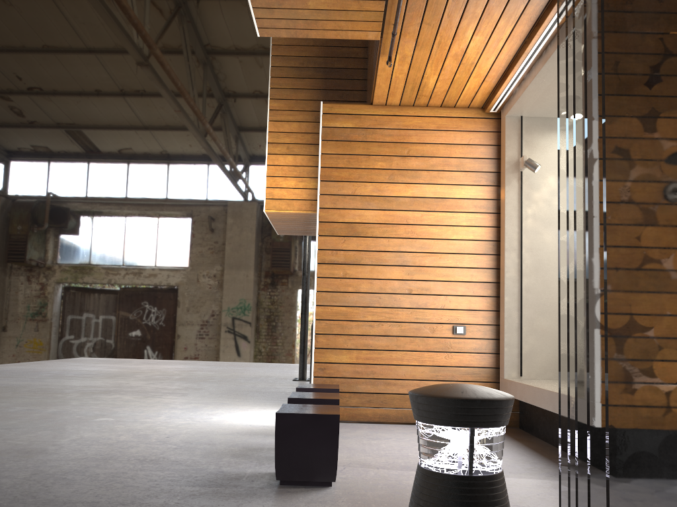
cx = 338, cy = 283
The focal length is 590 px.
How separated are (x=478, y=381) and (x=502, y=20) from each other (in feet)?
10.2

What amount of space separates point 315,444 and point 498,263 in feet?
10.3

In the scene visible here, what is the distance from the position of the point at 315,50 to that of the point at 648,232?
258 inches

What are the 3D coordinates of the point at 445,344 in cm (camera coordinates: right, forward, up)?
(100, 550, -59)

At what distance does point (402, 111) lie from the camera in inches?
225

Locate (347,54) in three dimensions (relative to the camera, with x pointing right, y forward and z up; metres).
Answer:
(0.11, 6.99, 2.73)

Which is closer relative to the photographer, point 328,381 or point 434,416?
point 434,416

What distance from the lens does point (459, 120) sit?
5696mm

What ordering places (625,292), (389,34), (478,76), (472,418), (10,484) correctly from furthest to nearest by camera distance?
(478,76) > (389,34) > (10,484) > (472,418) > (625,292)

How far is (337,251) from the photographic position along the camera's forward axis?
5.58 meters

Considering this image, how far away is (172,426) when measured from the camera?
16.2 ft

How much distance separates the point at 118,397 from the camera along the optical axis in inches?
272

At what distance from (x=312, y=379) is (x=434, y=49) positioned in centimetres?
304

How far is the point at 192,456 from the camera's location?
380 cm

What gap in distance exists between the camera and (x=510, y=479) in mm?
3428

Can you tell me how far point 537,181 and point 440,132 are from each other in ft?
3.39

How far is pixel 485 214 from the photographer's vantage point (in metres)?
5.61

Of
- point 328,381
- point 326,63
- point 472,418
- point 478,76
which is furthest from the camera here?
point 326,63

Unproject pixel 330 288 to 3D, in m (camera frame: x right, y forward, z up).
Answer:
(-0.08, 5.55, -0.05)

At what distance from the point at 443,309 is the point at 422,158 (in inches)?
58.3

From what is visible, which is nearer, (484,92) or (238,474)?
(238,474)

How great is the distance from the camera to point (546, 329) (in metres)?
5.34

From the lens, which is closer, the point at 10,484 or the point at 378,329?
the point at 10,484
